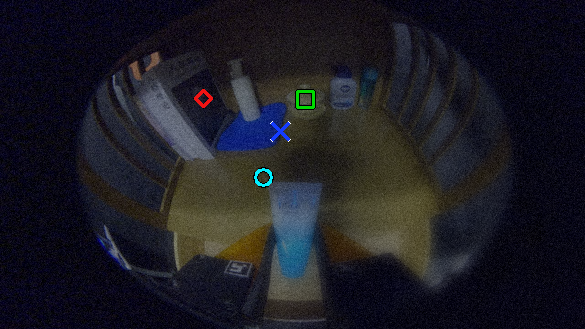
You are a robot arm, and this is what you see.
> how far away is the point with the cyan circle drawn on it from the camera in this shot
Approx. 242 mm.
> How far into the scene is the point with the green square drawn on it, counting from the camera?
Approx. 270 mm.
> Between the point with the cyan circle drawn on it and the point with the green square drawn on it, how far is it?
Approx. 194 mm.
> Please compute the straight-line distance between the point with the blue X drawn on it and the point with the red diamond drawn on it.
Approx. 195 mm.
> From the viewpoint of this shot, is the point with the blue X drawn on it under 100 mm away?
No.
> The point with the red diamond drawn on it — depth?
Approx. 225 mm.
